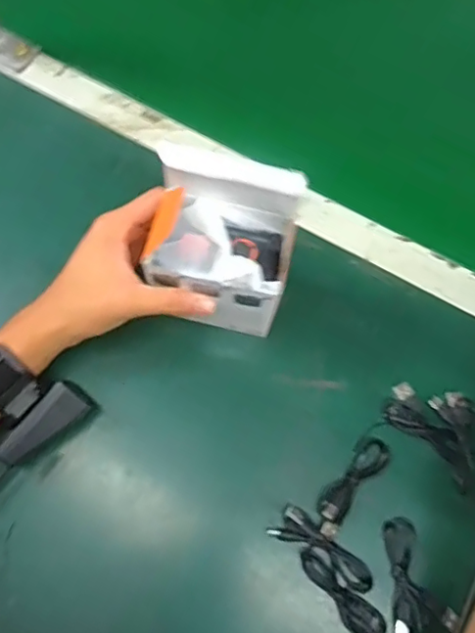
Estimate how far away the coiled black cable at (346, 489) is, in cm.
44.2
